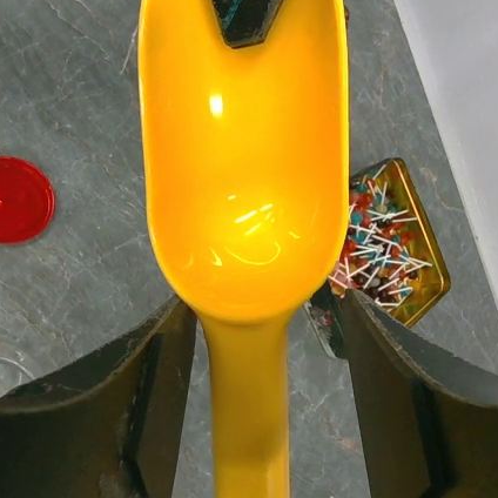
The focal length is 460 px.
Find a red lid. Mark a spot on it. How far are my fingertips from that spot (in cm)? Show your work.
Where the fingertips would meet: at (270, 300), depth ~ 14.9 cm
Red lid: at (5, 199), depth ~ 34.1 cm
Forward = object depth - fingertip depth = 34.1 - 14.9 = 19.2 cm
Right of the fingertips ~ -20.1 cm
Down from the fingertips ~ -4.8 cm
Straight-line distance = sqrt(forward**2 + right**2 + down**2) = sqrt(19.2**2 + (-20.1)**2 + (-4.8)**2) = 28.2 cm
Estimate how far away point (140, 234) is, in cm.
39.8
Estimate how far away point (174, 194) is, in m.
0.14
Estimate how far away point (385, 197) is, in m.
0.55
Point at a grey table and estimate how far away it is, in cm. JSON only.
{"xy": [20, 59], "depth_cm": 36.0}
